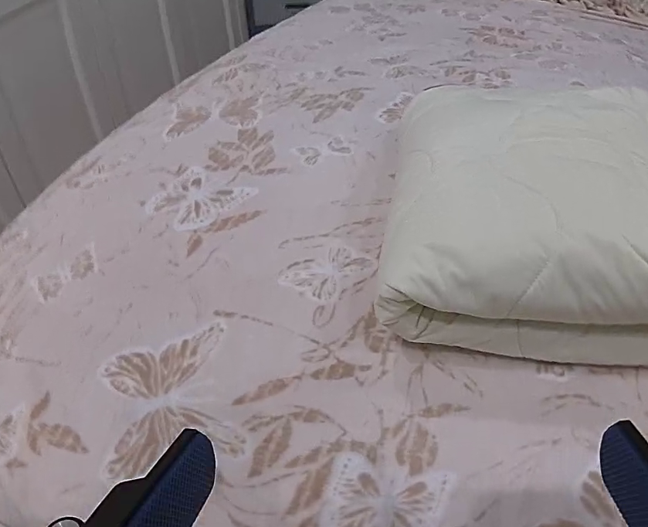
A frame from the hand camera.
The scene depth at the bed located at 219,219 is 45 centimetres.
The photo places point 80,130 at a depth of 119 centimetres.
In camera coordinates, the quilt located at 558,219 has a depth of 25 centimetres.
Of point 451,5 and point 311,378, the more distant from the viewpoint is point 451,5.
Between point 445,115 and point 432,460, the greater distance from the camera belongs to point 445,115.
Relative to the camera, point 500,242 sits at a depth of 25 centimetres.
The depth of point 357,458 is 26 centimetres.
